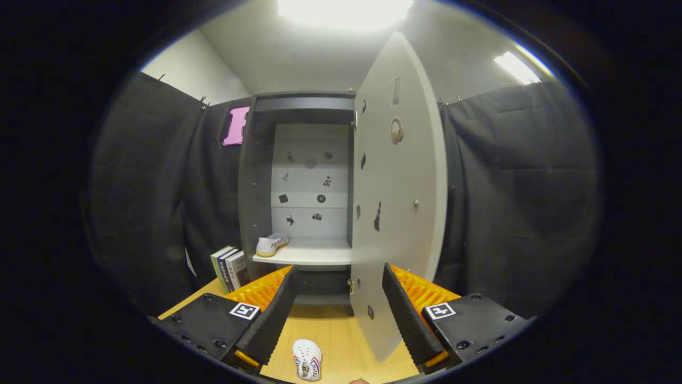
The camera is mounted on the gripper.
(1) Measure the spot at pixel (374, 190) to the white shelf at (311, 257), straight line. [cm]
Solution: 35.2 cm
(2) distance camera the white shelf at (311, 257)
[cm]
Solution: 53.2 cm
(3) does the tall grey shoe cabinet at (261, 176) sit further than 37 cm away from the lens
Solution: Yes
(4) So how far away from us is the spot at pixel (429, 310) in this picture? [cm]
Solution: 6.6 cm
